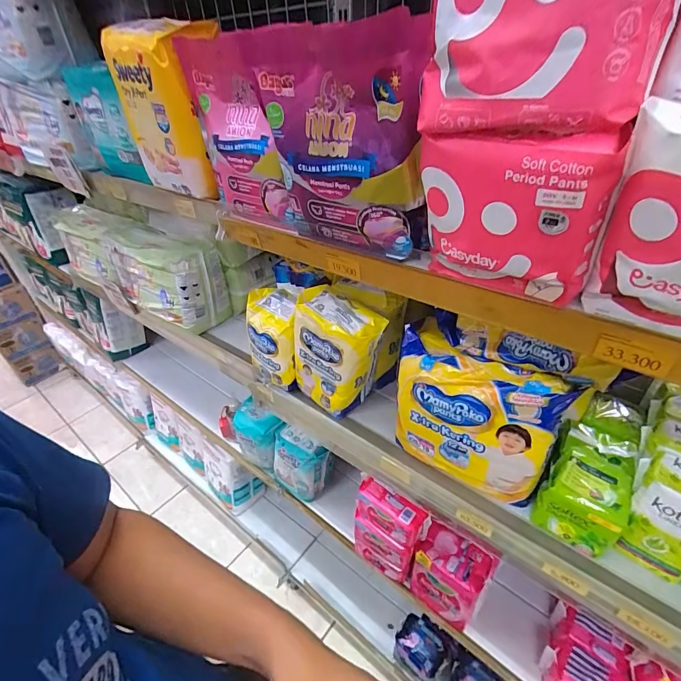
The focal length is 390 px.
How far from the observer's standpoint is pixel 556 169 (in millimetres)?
260

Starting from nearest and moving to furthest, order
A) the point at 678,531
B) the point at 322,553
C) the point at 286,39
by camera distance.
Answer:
the point at 286,39
the point at 678,531
the point at 322,553

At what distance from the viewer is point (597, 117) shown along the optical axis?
24.2 cm

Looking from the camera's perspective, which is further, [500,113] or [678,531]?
[678,531]

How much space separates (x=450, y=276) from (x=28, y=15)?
1044mm

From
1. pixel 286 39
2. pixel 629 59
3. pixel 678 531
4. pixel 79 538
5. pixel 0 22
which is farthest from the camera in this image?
pixel 0 22

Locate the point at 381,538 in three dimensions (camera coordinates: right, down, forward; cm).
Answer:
(7.9, 38.8, 75.6)

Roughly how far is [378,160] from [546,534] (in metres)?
0.535

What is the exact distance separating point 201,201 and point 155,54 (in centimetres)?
19.2

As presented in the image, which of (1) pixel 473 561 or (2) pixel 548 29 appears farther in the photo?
(1) pixel 473 561

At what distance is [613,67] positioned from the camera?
8.94 inches

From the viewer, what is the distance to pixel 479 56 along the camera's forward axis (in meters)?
0.256

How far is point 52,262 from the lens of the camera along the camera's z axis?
1.517m

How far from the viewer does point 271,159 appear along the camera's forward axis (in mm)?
475

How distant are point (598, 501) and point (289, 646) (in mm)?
418

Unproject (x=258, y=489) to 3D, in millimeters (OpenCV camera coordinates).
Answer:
(-308, 556, 1435)

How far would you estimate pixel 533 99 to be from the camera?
0.815 feet

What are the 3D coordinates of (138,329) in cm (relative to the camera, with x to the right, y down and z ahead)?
(-81.9, -4.3, 156.0)

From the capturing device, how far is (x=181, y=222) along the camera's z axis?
1.012 meters

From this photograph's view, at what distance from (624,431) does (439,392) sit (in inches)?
11.94

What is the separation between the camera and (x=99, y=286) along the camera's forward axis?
3.985ft

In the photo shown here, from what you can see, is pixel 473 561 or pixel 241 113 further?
pixel 473 561

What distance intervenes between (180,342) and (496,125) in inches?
35.68
